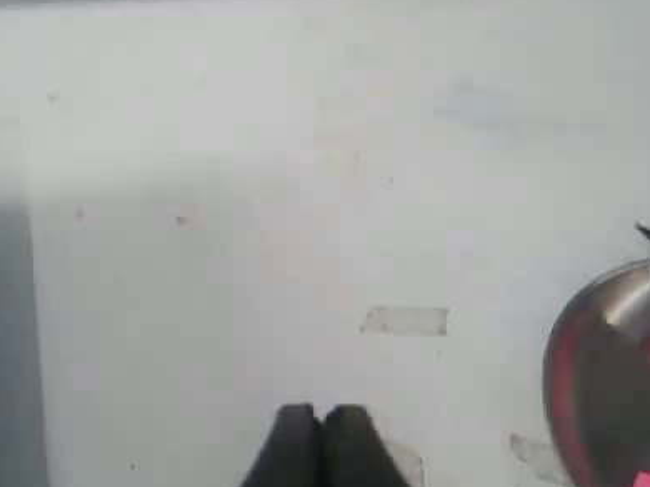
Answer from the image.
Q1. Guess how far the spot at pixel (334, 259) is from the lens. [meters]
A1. 0.474 meters

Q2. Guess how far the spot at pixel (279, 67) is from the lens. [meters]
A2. 0.627 meters

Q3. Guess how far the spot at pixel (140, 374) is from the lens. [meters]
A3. 0.395 meters

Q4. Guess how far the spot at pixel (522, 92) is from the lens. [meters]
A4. 0.644 meters

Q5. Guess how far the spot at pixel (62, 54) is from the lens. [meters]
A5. 0.598 meters

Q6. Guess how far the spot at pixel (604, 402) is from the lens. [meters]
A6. 0.416 meters

